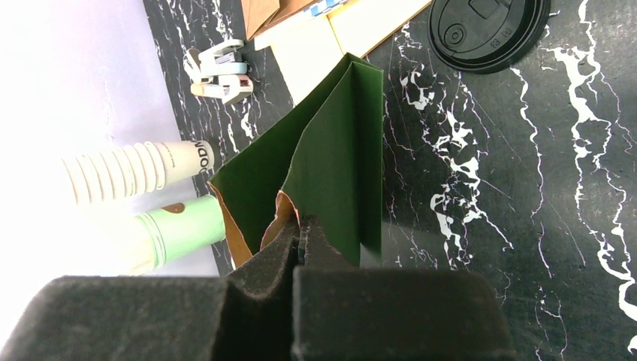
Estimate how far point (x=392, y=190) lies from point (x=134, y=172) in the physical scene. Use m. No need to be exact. 0.42 m.
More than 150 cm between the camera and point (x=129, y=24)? No.
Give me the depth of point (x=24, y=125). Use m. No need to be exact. 0.57 m.
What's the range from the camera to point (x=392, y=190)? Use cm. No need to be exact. 39 cm.
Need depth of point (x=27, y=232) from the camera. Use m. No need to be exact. 0.57 m.
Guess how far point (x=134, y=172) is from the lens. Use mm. 539 mm.
